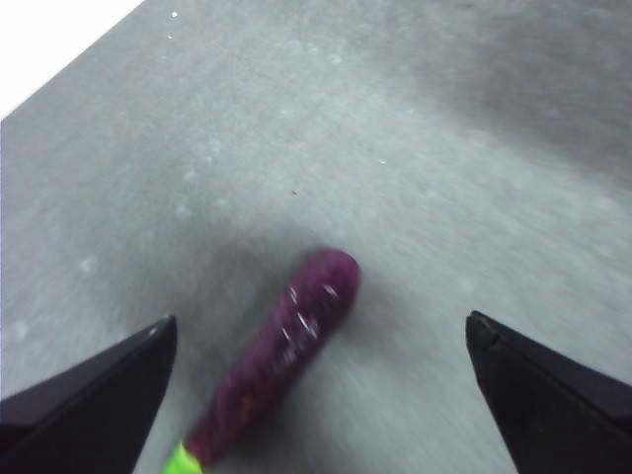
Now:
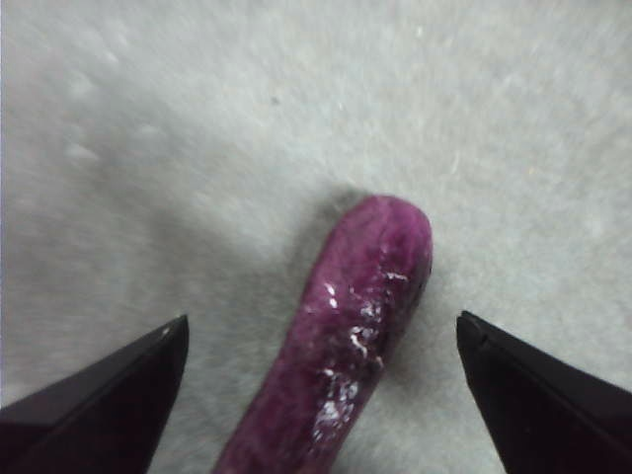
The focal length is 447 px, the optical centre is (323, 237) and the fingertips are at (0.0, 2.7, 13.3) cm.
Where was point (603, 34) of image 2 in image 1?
[493, 172]
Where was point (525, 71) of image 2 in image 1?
[441, 191]
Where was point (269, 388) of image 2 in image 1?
[254, 339]
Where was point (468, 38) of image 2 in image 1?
[410, 168]
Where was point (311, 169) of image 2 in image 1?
[307, 233]
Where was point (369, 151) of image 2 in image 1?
[342, 226]
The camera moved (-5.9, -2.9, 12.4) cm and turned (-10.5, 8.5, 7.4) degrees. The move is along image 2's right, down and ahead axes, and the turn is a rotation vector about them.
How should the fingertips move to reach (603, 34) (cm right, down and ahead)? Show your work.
Match in image 1: (493, 172)
Lens distortion: small
Without the rotation = (493, 172) rotated by (10.5, -8.5, -7.4) degrees = (412, 72)
Shift in x = 412 - 603 = -191 px
Pixels from centre = 412 - 323 = 89 px
Depth = (focal length × move right - pixels from centre × move ahead) / shift = (447 × (-5.9) - 89 × 12.4) / (-191) = (-2637.3 - 1103.6) / (-191) = -3740.9 / (-191) = 19.6 cm
Right of the camera = (x - centre x) × depth / focal length = (603 - 323) × 19.6 / 447 = 12.3 cm
Down from the camera = (y - centre y) × depth / focal length = (34 - 237) × 19.6 / 447 = -8.9 cm
Offset = (right, down, depth) - fingertips = (12.3, -8.9, 19.6) - (0.0, 2.7, 13.3) = (12.3, -11.6, 6.3) cm
Between the fingers? no
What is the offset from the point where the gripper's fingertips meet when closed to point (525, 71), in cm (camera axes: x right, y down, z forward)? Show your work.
Match in image 1: (441, 191)
Lens distortion: small
Without the rotation = (441, 191) rotated by (10.5, -8.5, -7.4) degrees = (363, 97)
Shift in x = 363 - 525 = -162 px
Pixels from centre = 363 - 323 = 40 px
Depth = (focal length × move right - pixels from centre × move ahead) / shift = (447 × (-5.9) - 40 × 12.4) / (-162) = (-2637.3 - 496) / (-162) = -3133.3 / (-162) = 19.3 cm
Right of the camera = (x - centre x) × depth / focal length = (525 - 323) × 19.3 / 447 = 8.7 cm
Down from the camera = (y - centre y) × depth / focal length = (71 - 237) × 19.3 / 447 = -7.2 cm
Offset = (right, down, depth) - fingertips = (8.7, -7.2, 19.3) - (0.0, 2.7, 13.3) = (8.7, -9.9, 6.0) cm
Between the fingers? no
